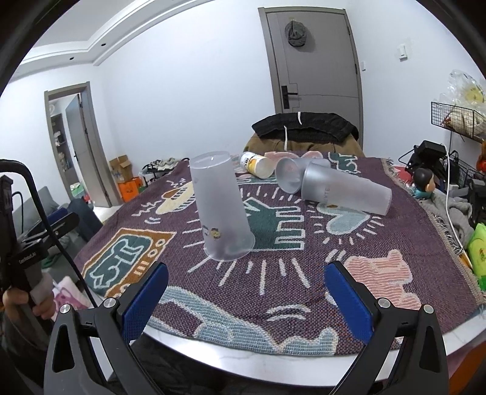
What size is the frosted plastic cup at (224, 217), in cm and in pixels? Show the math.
Physical size ≈ 16.6 cm
Edges: (213, 151), (232, 260)
Size in the image = √((232 − 213)² + (260 − 151)²) = 111 px
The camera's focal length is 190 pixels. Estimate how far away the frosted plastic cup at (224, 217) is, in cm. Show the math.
Depth = focal length × physical size ÷ size in the image = 190 × 16.6 ÷ 111 = 28.4 cm
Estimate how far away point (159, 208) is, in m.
0.479
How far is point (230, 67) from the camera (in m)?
1.474
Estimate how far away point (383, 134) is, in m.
1.093
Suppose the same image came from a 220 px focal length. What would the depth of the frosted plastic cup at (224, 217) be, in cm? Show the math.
Depth = focal length × physical size ÷ size in the image = 220 × 16.6 ÷ 111 = 32.9 cm
